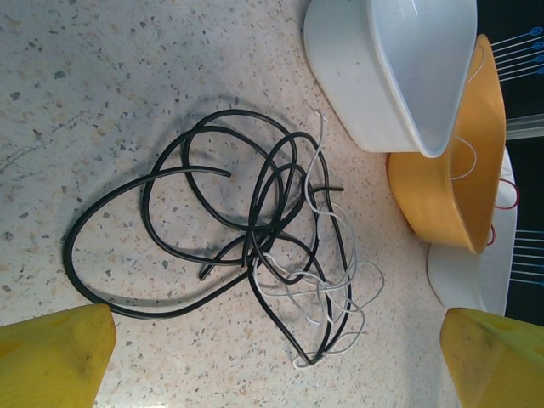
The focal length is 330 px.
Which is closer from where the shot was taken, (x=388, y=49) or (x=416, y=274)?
(x=388, y=49)

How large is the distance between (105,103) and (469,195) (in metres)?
0.429

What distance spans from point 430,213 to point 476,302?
0.482 ft

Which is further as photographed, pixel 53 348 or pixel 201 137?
pixel 201 137

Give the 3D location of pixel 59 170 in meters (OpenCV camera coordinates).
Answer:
(-0.088, -0.014, 0.135)

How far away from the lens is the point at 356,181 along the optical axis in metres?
0.303

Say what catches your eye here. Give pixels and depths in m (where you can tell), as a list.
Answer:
- cables (264, 230)
- thin white wire (475, 158)
- orange bin (450, 213): 0.310 m

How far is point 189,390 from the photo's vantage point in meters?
0.178

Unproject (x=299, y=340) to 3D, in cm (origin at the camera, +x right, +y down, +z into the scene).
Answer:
(2.1, 10.2, 24.5)

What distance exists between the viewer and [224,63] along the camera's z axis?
0.196 metres

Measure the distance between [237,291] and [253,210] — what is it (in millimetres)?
51

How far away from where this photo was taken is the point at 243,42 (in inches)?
8.12

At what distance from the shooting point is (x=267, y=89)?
222 millimetres

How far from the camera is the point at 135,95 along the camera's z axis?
0.158m

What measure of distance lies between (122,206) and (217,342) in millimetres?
96

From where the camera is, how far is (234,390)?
201 mm

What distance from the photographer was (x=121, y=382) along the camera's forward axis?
153mm

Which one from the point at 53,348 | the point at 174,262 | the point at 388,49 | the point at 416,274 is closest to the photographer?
the point at 53,348
